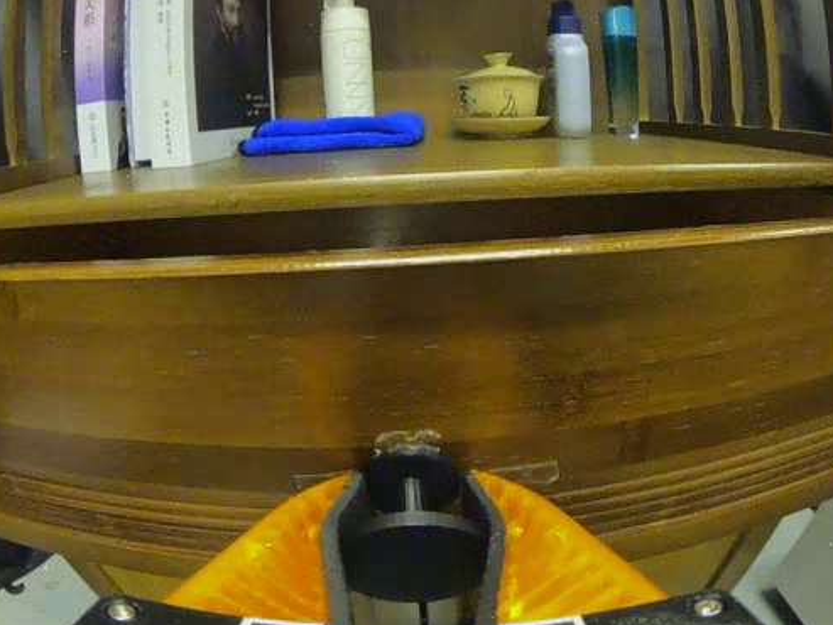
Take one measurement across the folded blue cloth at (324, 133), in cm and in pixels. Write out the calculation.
Physical size ≈ 14.0 cm
Endpoints: (248, 139), (425, 127)
Size in the image = √((425 − 248)² + (139 − 127)²) = 177 px
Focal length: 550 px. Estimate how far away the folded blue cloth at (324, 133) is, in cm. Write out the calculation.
Depth = focal length × physical size ÷ size in the image = 550 × 14.0 ÷ 177 = 43.5 cm
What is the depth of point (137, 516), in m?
0.153
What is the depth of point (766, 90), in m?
0.321
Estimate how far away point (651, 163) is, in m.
0.242
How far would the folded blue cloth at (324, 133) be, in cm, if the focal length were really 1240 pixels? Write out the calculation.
Depth = focal length × physical size ÷ size in the image = 1240 × 14.0 ÷ 177 = 98.1 cm
